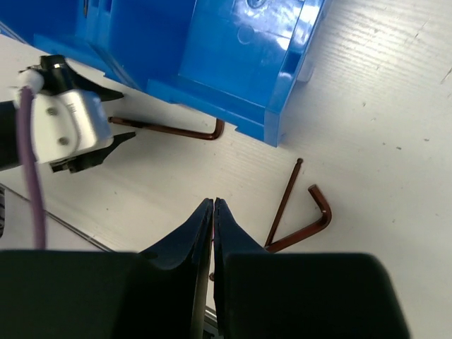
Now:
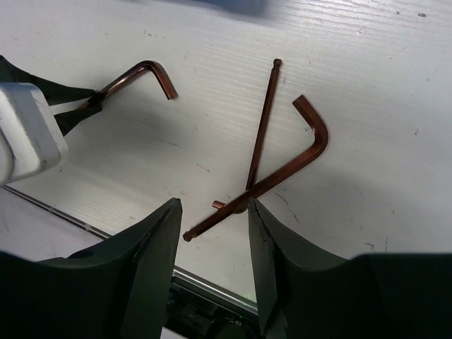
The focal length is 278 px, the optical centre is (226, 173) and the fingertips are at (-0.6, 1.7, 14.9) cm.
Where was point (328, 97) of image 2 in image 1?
[334, 189]
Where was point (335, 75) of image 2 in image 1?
[339, 175]
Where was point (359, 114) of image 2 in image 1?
[355, 203]
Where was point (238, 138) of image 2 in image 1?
[263, 208]
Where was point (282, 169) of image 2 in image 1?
[293, 235]
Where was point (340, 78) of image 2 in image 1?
[343, 177]
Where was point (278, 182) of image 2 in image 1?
[290, 244]
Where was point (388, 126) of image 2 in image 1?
[375, 214]
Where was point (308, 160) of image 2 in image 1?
[315, 231]
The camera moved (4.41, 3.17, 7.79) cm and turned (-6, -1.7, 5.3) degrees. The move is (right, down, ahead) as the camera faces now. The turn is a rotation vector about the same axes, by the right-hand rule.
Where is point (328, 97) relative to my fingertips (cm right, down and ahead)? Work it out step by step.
Match in image 1: (334, 189)
Lens distortion: small
With the camera's turn undone = (334, 189) rotated by (6, 1.7, -5.3) degrees = (343, 149)
Disparity in y = 149 - 97 = 52 px
Pixels from centre = 149 - 173 = -24 px
Depth = (focal length * move down - pixels from centre * move ahead) / disparity = (278 * 3.17 - (-24) * 7.79) / 52 = (881.26 - (-186.96)) / 52 = 1068.22 / 52 = 20.5 cm
Right of the camera ≈ 7.7 cm
Down from the camera ≈ -5.7 cm
From the fingertips = (right, down, depth) - fingertips = (7.7, -5.7, 20.5) - (-0.6, 1.7, 14.9) = (8.3, -7.4, 5.6) cm
Between the fingers? no
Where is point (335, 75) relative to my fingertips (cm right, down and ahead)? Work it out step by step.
Match in image 1: (339, 175)
Lens distortion: small
With the camera's turn undone = (339, 175) rotated by (6, 1.7, -5.3) degrees = (348, 135)
Disparity in y = 135 - 75 = 60 px
Pixels from centre = 135 - 173 = -38 px
Depth = (focal length * move down - pixels from centre * move ahead) / disparity = (278 * 3.17 - (-38) * 7.79) / 60 = (881.26 - (-296.02)) / 60 = 1177.28 / 60 = 19.6 cm
Right of the camera = (x - centre x) * depth / focal length = (335 - 226) * 19.6 / 278 = 7.7 cm
Down from the camera = (y - centre y) * depth / focal length = (75 - 173) * 19.6 / 278 = -6.9 cm
From the fingertips = (right, down, depth) - fingertips = (7.7, -6.9, 19.6) - (-0.6, 1.7, 14.9) = (8.3, -8.6, 4.7) cm
Between the fingers? no
